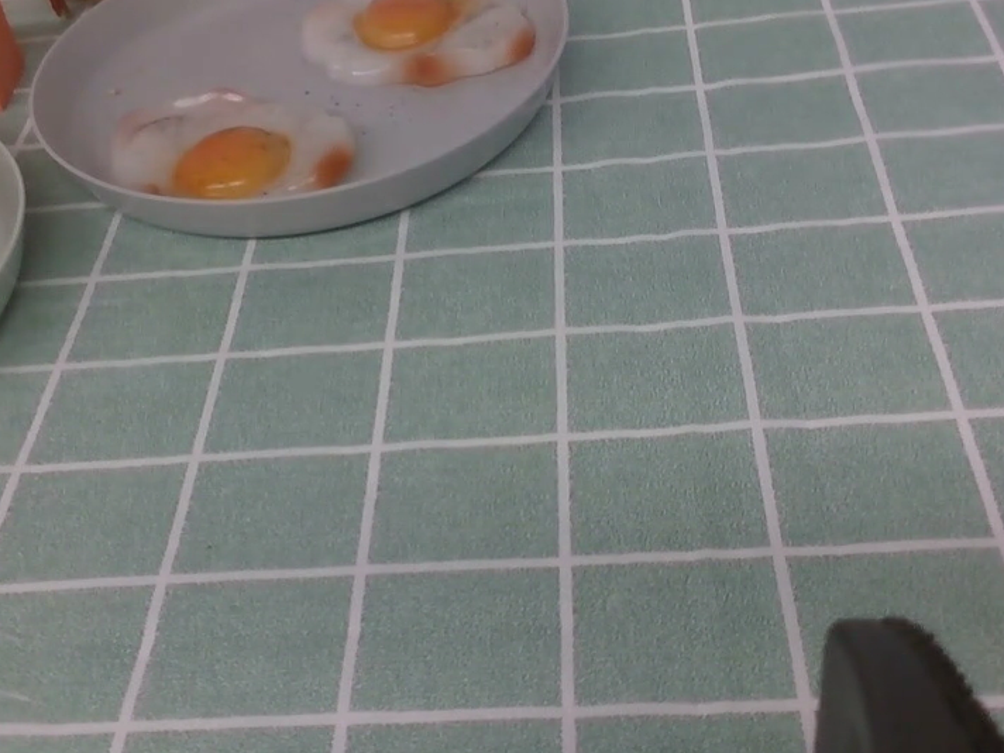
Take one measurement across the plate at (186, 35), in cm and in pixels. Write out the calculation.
Actual size ~ 18.4 cm
Opposite edges: (34, 121), (564, 40)
Apparent size = sqrt((564 - 34)**2 + (121 - 40)**2) = 536 px
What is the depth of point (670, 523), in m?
0.298
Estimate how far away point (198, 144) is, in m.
0.430
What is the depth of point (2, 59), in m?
0.483
